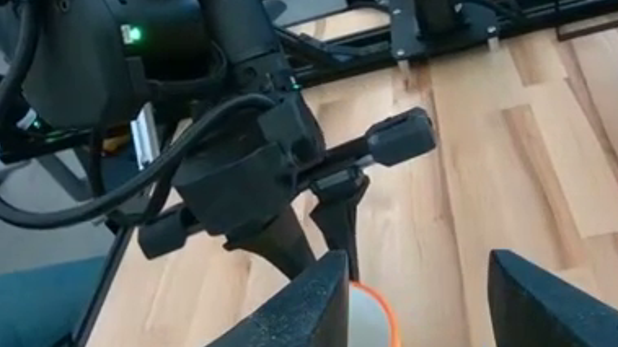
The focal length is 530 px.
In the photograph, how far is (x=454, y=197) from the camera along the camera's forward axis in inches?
17.96

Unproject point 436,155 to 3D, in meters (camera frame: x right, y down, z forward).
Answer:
(0.125, -0.017, 0.502)

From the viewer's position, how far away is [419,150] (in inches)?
10.83

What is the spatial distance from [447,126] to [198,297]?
291 mm

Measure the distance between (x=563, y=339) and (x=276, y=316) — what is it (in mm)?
40

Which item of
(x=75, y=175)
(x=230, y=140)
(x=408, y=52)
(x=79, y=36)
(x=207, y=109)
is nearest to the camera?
(x=79, y=36)

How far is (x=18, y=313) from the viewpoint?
60.5 centimetres

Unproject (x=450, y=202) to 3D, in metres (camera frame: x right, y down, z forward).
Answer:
(0.126, 0.026, 0.453)

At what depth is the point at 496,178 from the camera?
45.3 centimetres

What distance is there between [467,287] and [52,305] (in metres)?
0.45

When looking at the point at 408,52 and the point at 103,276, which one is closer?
the point at 103,276

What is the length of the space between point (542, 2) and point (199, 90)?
0.50m

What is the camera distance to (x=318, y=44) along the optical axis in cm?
64.6

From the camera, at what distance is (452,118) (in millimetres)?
534

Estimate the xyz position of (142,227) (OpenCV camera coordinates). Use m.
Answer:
(-0.096, 0.032, 0.322)

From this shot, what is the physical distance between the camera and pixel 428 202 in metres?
0.46

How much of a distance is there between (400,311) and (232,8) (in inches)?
9.67

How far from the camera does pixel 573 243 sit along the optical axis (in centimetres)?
37.8

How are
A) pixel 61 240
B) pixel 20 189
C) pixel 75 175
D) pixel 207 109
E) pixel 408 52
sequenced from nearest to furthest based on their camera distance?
pixel 207 109
pixel 408 52
pixel 75 175
pixel 61 240
pixel 20 189

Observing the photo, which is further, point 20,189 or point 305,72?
point 20,189

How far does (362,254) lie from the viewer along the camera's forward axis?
447 mm

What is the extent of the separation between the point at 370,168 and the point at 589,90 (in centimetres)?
23.0

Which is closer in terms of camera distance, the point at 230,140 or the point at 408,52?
the point at 230,140
